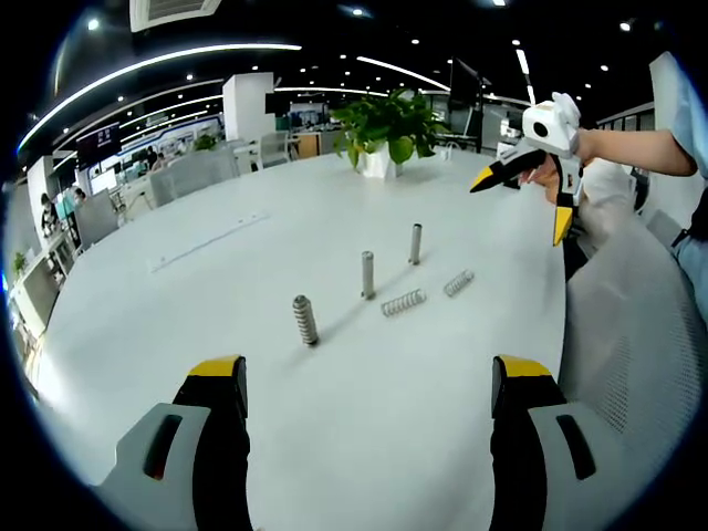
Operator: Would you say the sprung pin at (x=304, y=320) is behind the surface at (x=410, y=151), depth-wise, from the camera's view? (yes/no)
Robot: no
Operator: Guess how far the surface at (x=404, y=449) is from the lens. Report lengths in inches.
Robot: 5.0
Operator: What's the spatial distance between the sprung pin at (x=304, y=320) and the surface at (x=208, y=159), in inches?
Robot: 42.3
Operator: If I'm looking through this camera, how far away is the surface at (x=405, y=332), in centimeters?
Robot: 22.3
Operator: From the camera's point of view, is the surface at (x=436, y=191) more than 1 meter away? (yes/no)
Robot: no
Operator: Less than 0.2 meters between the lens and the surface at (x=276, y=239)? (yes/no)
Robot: no
